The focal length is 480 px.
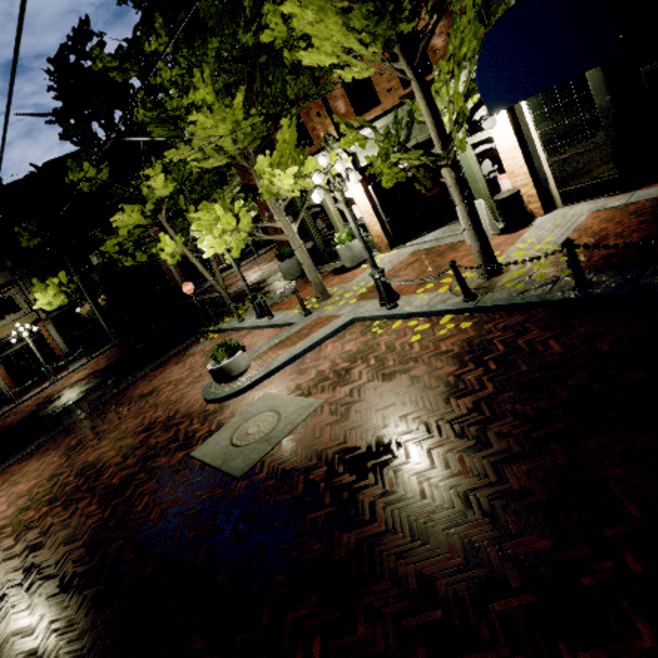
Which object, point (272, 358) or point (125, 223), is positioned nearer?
point (272, 358)

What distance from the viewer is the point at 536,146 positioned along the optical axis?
1142cm

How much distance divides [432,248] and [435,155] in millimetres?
5232

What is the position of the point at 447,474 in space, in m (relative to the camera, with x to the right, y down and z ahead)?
(1.32, 1.64, 5.62)

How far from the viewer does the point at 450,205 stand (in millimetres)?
17810

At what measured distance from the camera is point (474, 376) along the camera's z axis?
7201 millimetres

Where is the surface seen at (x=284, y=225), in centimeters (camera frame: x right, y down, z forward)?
(-129, -295, 1328)

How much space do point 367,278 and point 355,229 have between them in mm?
3604

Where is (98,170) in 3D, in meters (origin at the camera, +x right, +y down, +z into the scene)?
(-8.42, -5.80, 16.37)

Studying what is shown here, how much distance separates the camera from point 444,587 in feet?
14.4

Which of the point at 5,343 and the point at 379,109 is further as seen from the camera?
the point at 5,343

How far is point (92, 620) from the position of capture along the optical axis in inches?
235

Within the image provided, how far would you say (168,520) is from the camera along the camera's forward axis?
7.32 m

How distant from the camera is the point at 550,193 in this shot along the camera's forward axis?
38.9 ft

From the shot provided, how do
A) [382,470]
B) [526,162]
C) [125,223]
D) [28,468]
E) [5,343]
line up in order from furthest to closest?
[5,343]
[125,223]
[28,468]
[526,162]
[382,470]

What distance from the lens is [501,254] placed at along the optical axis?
10.9 meters

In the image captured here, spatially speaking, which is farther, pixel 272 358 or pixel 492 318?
pixel 272 358

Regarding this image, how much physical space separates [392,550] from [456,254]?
29.0 ft

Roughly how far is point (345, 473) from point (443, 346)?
10.2ft

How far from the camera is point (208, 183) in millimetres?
17088

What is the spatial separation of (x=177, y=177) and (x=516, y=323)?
13255 mm

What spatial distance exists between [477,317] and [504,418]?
3169 millimetres

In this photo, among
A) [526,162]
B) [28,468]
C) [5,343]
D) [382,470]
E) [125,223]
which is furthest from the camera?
[5,343]
